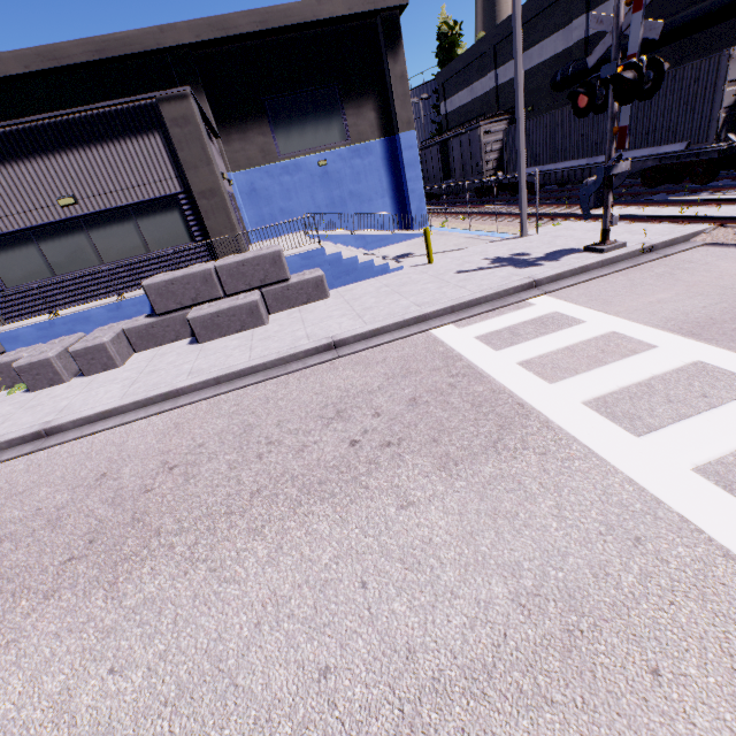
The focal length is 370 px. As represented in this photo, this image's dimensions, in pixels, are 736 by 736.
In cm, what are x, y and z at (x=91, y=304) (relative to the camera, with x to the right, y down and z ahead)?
(-897, -207, 1194)

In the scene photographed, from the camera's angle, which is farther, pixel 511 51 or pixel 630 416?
pixel 511 51

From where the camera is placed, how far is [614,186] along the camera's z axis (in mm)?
9273

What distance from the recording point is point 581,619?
2.66 meters

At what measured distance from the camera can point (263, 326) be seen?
10352 millimetres

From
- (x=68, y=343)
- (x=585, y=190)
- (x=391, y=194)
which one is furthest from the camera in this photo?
(x=391, y=194)

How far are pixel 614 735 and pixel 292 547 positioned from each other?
2756 millimetres

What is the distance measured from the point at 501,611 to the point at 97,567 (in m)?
4.27

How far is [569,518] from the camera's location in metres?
3.39

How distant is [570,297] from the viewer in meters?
8.02

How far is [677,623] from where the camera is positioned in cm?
251

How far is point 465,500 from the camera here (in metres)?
3.82

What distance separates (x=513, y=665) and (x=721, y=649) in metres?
1.30

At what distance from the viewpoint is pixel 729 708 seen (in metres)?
2.11

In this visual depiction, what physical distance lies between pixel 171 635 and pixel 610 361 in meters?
6.29

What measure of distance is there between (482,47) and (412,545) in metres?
37.5

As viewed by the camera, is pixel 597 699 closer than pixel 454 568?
Yes

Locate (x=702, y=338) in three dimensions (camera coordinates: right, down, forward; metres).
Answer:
(4.99, -0.44, 5.50)

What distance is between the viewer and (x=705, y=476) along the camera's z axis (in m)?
3.46

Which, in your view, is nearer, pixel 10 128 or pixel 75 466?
pixel 75 466

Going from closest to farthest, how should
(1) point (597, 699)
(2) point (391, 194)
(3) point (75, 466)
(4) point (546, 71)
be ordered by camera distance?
(1) point (597, 699)
(3) point (75, 466)
(2) point (391, 194)
(4) point (546, 71)

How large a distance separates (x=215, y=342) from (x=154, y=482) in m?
5.34

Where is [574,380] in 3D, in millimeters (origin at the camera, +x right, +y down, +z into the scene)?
(2960, 173, 5277)
